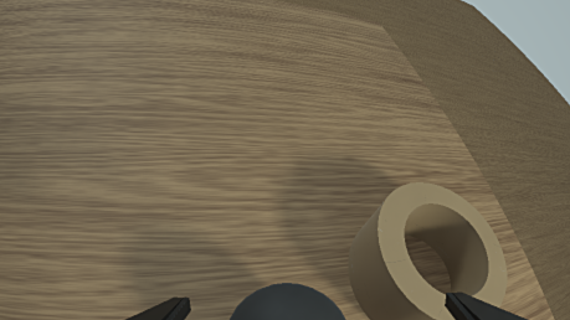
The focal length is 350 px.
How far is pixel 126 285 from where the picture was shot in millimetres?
192

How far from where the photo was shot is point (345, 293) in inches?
8.99

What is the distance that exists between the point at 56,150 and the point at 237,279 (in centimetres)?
17.7

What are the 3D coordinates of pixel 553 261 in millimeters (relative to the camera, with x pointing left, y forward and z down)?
(-1448, 1430, 542)

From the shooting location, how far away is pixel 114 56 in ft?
1.084

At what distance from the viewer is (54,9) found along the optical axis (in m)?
0.366

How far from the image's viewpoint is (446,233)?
25.8 cm

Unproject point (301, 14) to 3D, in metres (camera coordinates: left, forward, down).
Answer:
(-0.022, 0.508, -0.227)

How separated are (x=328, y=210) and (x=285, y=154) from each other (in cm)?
6.3

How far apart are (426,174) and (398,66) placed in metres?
0.212

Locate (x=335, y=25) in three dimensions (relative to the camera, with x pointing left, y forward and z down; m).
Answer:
(-0.077, 0.515, -0.213)

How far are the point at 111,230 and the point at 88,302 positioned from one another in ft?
0.172

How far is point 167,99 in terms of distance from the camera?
30.8 cm

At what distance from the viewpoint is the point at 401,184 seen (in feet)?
1.039

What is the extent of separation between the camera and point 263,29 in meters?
0.443

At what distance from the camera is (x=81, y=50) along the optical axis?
12.77 inches
